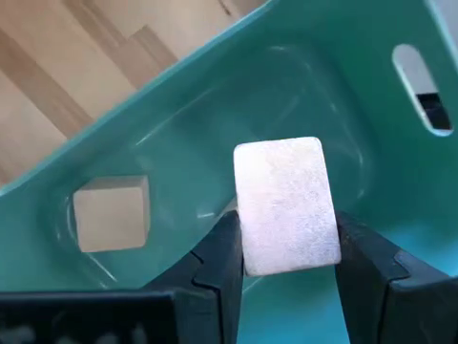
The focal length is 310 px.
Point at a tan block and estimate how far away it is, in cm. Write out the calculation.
Pixel: (111, 200)
Edges: (110, 176), (114, 250)
Size in pixels = √((114 - 110)² + (250 - 176)²) = 74 px
Physical size ≈ 3.7 cm
Depth = focal length × physical size / size in pixels = 310 × 3.7 / 74 = 15.5 cm
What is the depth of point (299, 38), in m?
0.171
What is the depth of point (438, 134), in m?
0.149
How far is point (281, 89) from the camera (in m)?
0.181
